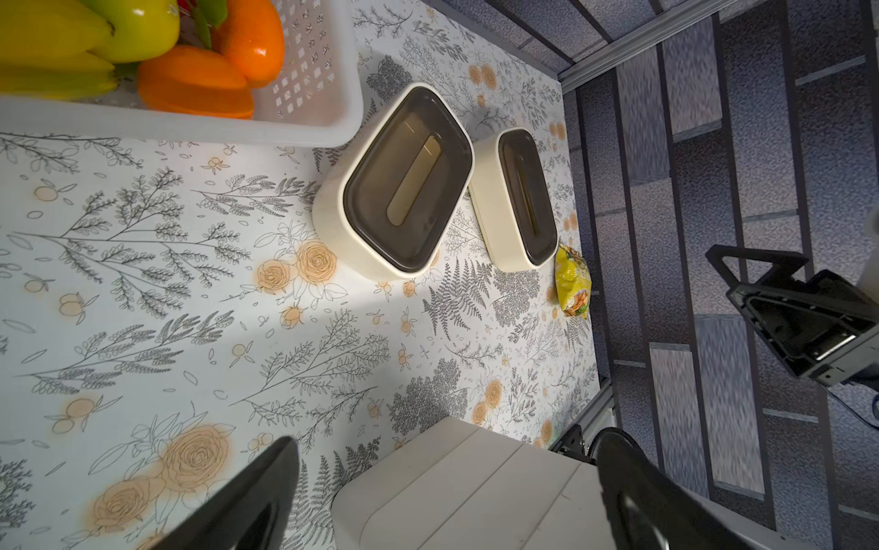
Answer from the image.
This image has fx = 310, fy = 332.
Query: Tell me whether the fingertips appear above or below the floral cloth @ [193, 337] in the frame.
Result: below
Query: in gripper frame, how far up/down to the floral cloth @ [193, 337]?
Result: 2.4in down
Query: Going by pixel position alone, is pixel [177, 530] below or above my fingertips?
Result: below
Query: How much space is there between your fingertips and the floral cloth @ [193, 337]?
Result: about 9.5in
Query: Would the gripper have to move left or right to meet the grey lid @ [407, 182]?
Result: left
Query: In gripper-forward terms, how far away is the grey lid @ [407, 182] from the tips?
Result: about 10.3in
